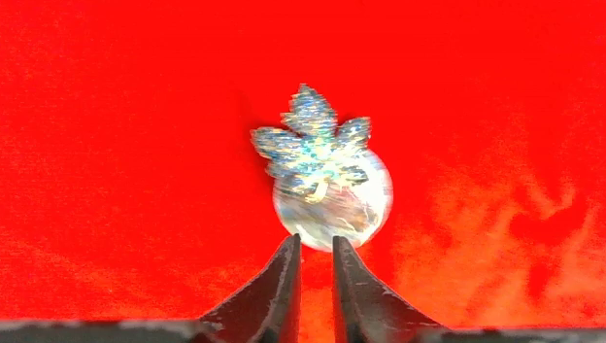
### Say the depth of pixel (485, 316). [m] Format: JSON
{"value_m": 0.190}

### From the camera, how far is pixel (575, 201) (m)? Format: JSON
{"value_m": 0.174}

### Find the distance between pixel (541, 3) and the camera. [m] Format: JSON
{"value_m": 0.147}

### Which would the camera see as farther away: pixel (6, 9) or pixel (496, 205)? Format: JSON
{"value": "pixel (496, 205)"}

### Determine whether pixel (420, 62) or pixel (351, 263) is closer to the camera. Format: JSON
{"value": "pixel (351, 263)"}

